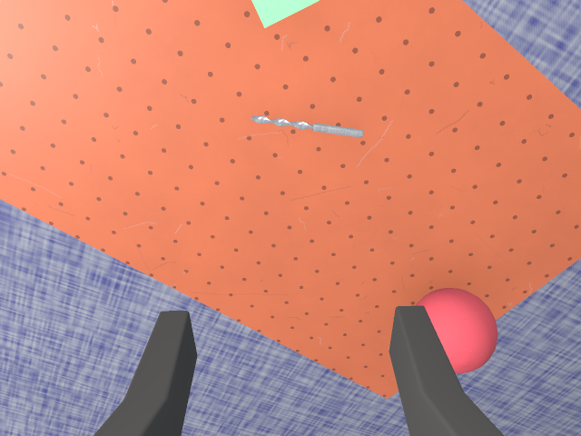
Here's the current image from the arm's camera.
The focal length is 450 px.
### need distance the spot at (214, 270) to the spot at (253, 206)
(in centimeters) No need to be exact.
Estimated: 7 cm.

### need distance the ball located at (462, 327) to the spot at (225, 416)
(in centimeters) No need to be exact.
Estimated: 29 cm.

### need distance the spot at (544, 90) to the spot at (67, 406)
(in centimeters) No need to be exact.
Estimated: 53 cm.

